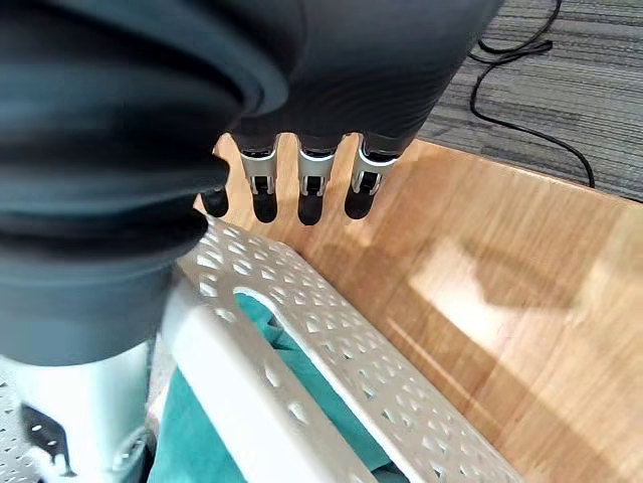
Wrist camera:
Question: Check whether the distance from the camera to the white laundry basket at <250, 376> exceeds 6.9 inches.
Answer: no

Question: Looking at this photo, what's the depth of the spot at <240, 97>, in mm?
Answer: approximately 52 millimetres

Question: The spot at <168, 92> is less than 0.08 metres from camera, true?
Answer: yes

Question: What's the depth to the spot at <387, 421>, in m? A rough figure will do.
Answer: approximately 0.12 metres

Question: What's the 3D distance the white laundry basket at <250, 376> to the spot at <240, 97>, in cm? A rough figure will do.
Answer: approximately 6 centimetres

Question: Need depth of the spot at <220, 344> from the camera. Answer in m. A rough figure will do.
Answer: approximately 0.08 metres

